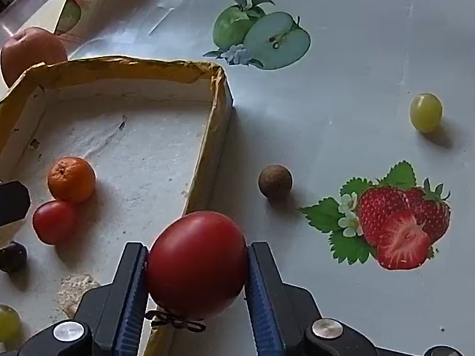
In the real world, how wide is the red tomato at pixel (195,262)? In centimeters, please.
2.7 cm
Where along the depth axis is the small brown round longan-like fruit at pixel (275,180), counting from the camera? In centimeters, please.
23.9 cm
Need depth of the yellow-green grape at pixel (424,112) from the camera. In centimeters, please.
23.8 cm
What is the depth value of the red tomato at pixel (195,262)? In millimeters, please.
102 mm
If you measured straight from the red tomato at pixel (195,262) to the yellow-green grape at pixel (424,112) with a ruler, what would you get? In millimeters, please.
213 mm
